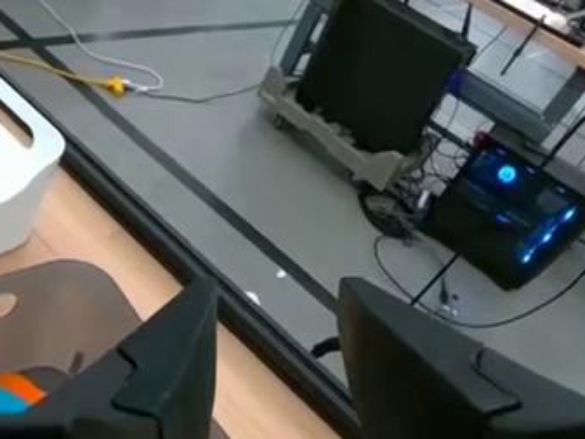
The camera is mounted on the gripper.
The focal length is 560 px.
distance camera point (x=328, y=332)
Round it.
182 cm
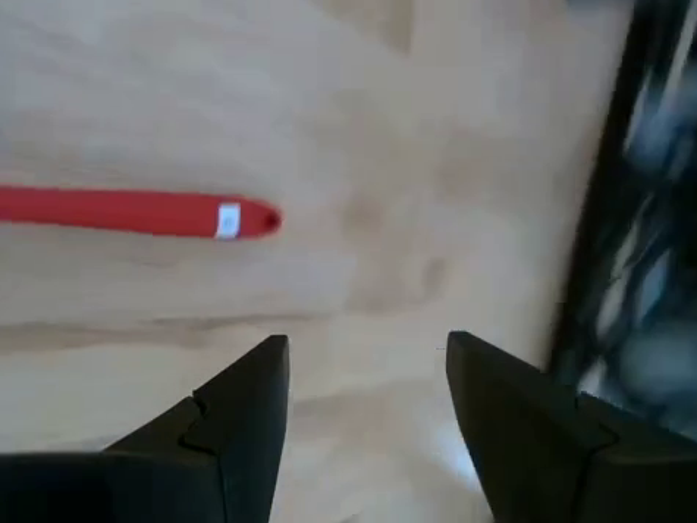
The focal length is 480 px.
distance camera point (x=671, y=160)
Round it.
42 cm
